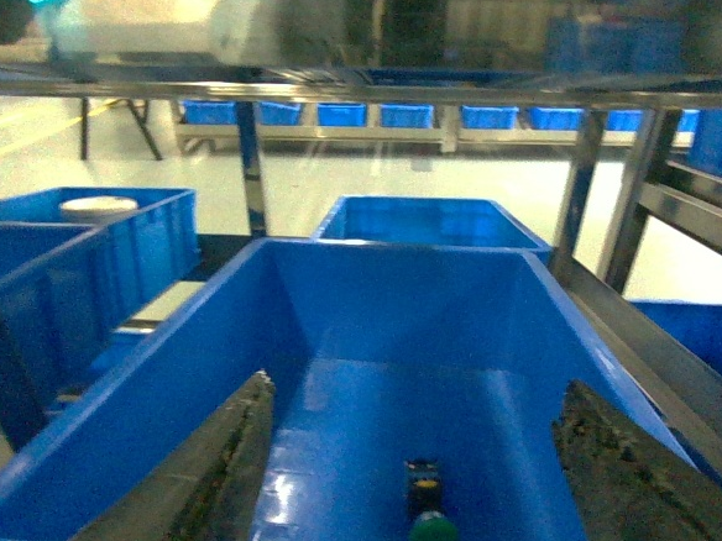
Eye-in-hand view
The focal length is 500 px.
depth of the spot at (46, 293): 0.56 m
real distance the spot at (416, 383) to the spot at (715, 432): 0.35 m
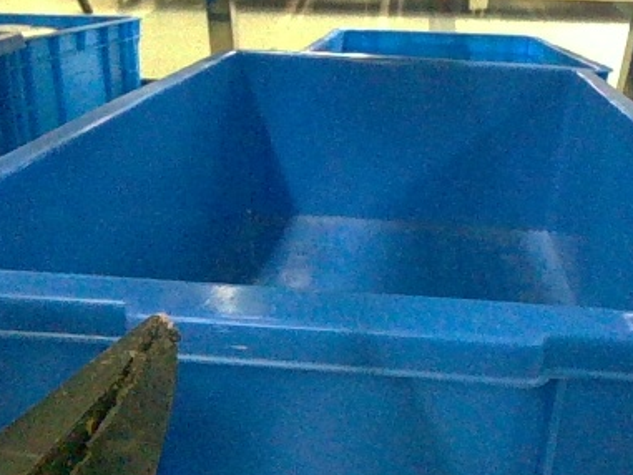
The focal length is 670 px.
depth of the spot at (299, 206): 0.69 m
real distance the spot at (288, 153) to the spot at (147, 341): 0.59 m
